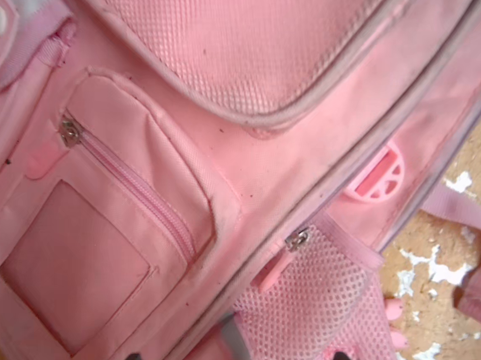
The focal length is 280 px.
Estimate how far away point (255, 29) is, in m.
0.113
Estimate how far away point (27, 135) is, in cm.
16.2
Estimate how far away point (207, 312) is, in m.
0.145
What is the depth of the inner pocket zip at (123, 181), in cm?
14.8
